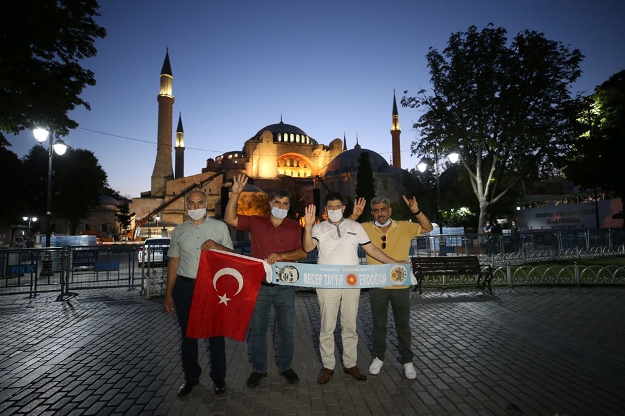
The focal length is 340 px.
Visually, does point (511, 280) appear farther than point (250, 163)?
No

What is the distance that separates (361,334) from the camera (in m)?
5.93

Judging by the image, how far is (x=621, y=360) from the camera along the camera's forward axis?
15.0ft

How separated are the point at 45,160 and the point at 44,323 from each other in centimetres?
6657

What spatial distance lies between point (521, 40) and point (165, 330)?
70.3 feet

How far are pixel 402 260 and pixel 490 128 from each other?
1825 centimetres

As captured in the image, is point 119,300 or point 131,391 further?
point 119,300

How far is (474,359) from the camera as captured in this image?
15.4 feet

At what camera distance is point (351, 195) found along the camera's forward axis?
56562 millimetres

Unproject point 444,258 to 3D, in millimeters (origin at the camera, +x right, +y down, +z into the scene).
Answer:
(3783, 1465, 9648)

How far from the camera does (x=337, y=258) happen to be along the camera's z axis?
410 centimetres

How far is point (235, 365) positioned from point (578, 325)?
6.14 m

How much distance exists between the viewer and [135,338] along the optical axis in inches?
232

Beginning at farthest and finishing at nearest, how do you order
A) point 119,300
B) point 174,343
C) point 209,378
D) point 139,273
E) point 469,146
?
1. point 469,146
2. point 139,273
3. point 119,300
4. point 174,343
5. point 209,378

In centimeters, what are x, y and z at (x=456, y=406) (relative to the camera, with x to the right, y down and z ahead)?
(149, 206, 348)

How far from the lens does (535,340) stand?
212 inches

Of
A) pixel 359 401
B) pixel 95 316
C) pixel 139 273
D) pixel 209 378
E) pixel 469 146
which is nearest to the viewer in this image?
pixel 359 401

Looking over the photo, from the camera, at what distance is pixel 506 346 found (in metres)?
5.17

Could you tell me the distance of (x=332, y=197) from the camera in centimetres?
413

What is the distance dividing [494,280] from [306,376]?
9.07 meters

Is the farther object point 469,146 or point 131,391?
point 469,146

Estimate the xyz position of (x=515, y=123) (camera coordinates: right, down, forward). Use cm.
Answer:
(1122, -465, 1856)

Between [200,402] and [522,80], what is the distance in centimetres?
2137
